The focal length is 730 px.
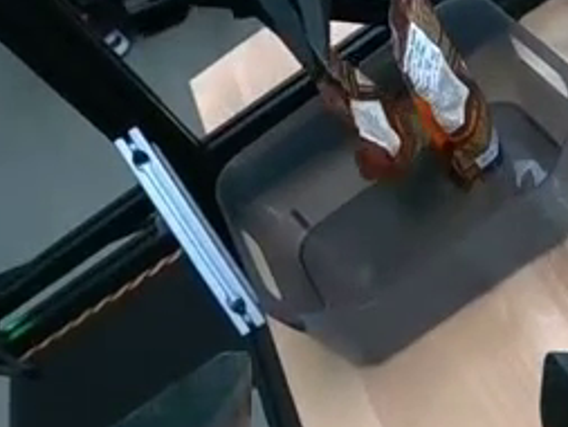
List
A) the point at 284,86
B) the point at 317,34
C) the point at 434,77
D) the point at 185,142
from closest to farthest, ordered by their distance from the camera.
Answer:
1. the point at 317,34
2. the point at 434,77
3. the point at 185,142
4. the point at 284,86

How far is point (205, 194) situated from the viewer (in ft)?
1.713

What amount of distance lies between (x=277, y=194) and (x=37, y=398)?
1.599m

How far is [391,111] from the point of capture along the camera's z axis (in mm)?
401

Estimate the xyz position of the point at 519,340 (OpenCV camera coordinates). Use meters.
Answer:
(0.125, 0.067, 0.376)

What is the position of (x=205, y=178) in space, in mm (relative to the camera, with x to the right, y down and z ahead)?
(-55, -24, 519)

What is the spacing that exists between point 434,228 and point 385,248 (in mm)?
34

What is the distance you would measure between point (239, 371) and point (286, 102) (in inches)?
18.89

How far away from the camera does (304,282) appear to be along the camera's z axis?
476 millimetres

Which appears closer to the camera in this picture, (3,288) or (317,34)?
(317,34)

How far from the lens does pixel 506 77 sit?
443mm

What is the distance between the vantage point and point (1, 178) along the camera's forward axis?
2.492 metres

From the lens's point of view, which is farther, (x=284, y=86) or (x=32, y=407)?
(x=32, y=407)

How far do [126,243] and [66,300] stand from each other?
0.067 m

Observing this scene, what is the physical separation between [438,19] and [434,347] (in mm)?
194

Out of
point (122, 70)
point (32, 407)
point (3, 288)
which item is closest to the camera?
point (122, 70)

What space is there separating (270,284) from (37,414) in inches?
63.82

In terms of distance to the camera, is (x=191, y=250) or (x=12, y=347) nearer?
(x=191, y=250)

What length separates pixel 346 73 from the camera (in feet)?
1.240

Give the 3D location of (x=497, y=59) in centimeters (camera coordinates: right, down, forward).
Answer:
(12.9, -9.3, 43.7)

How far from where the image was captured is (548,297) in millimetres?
380

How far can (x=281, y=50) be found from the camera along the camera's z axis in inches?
24.82

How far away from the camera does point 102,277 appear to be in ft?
1.862
